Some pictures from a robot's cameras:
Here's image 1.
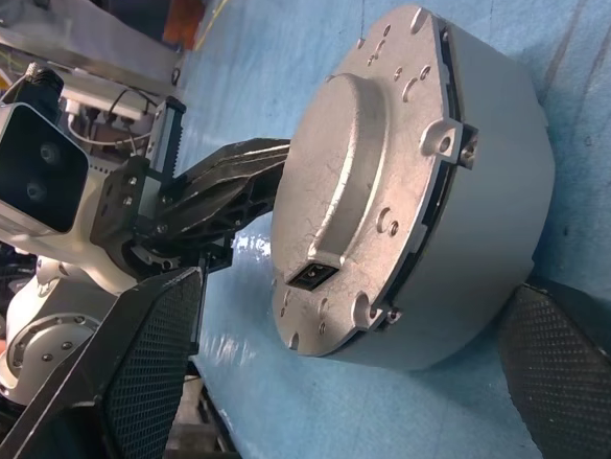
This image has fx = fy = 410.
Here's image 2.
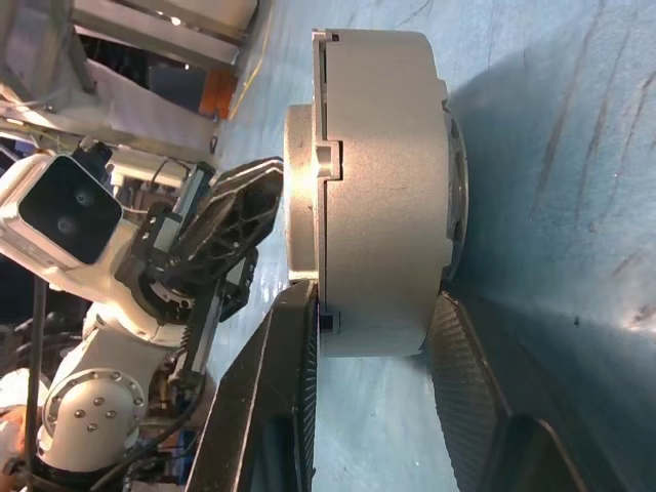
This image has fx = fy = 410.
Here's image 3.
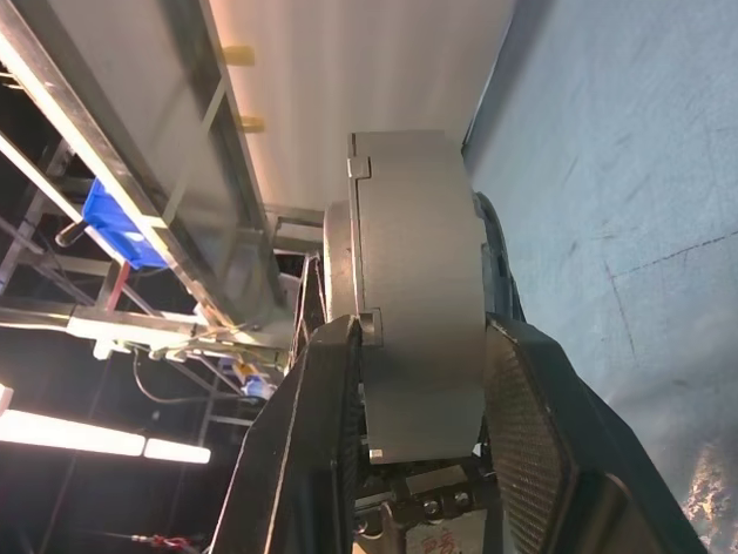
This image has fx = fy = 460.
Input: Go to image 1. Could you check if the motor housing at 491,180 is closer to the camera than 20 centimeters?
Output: yes
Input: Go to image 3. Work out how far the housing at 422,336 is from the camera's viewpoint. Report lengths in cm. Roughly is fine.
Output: 9
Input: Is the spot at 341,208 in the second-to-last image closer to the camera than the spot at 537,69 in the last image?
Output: yes
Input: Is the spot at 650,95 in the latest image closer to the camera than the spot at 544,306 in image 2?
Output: no
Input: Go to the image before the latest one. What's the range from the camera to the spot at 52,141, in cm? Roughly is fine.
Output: 81
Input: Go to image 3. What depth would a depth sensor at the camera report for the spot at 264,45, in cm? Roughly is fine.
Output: 64
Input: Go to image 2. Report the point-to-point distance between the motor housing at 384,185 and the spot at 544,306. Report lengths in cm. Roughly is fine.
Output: 5
